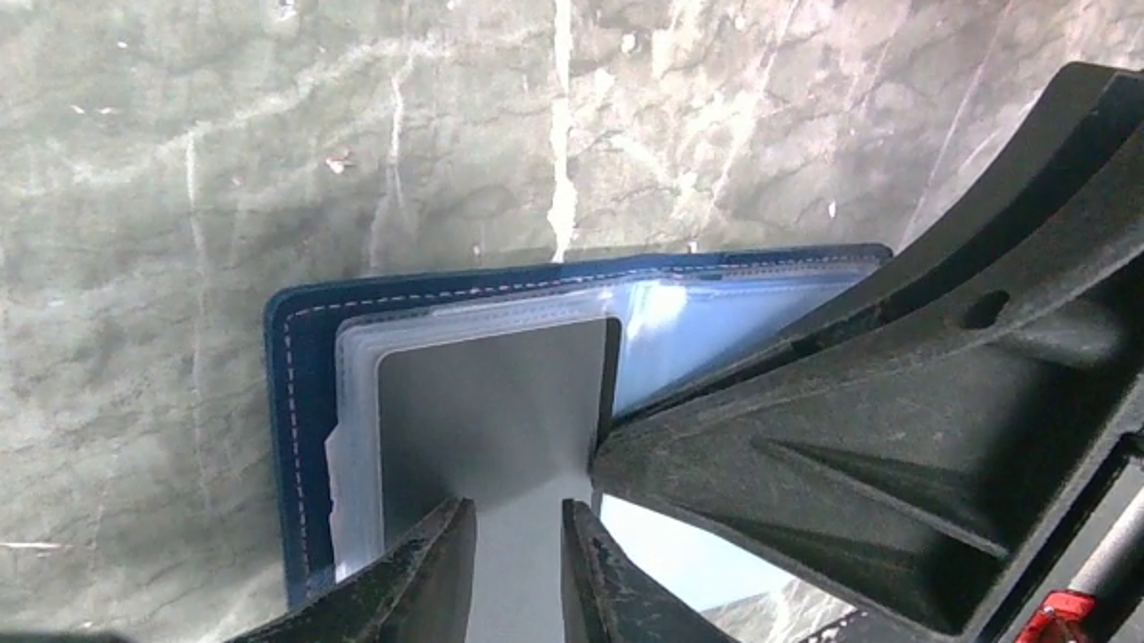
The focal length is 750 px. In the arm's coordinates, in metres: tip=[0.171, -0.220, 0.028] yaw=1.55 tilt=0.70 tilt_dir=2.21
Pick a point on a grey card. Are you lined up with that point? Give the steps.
Grey card: pixel (492, 421)
Going straight down, the gripper lands at: (509, 485)
Offset right in the picture: about -0.003 m
Offset up in the picture: about 0.017 m
Picture right, in the arm's axes = (cos(yaw), sin(yaw)) = (cos(1.55), sin(1.55)) = (0.021, 1.000)
Picture up, in the arm's axes = (-sin(yaw), cos(yaw)) = (-1.000, 0.021)
Move = offset right * picture right + offset up * picture up = -0.003 * (0.021, 1.000) + 0.017 * (-1.000, 0.021) = (-0.017, -0.003) m
Target = tip + move = (0.171, -0.220) + (-0.017, -0.003) = (0.154, -0.223) m
Distance to move = sqrt((-0.017)^2 + (-0.003)^2) = 0.017 m
Lined up (within 0.02 m)? 0.017 < 0.02, so yes
